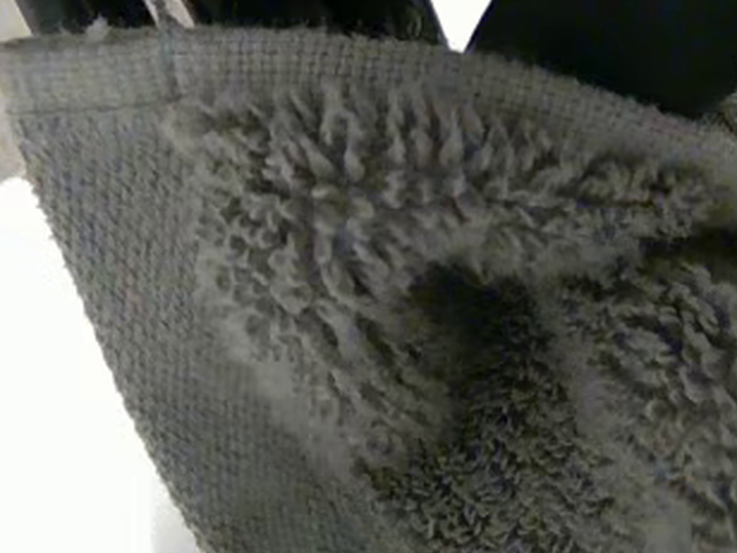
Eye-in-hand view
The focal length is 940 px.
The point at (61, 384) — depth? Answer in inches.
I'd say 11.2 inches.
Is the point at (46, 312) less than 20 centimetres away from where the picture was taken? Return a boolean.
false
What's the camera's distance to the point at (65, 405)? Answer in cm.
Looks like 27.3 centimetres.
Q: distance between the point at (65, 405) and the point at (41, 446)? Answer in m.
Estimated: 0.016 metres.
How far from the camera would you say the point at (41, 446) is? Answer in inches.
Roughly 10.2 inches from the viewpoint.
